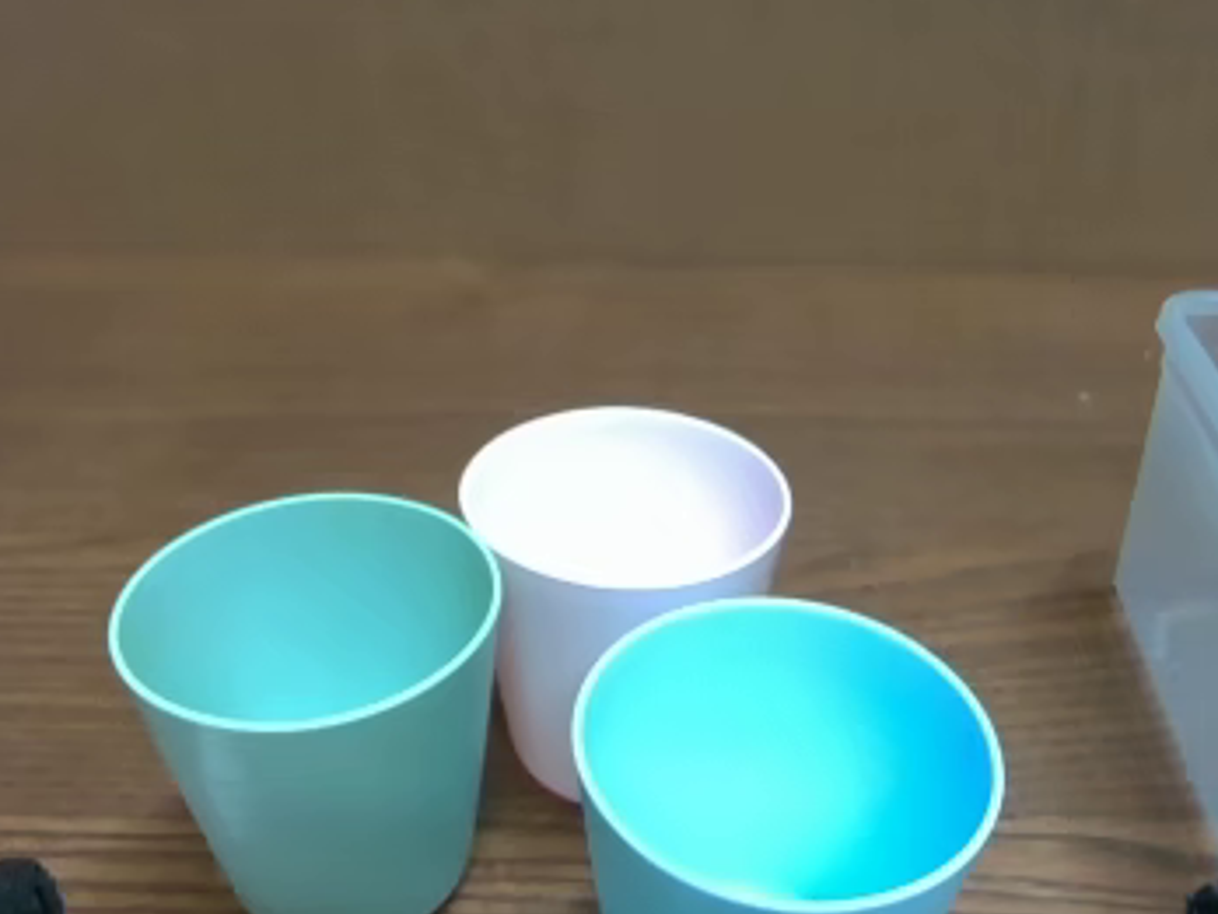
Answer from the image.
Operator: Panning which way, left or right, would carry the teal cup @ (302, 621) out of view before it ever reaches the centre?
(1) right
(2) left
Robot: 1
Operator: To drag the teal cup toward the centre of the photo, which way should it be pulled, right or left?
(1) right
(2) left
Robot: 1
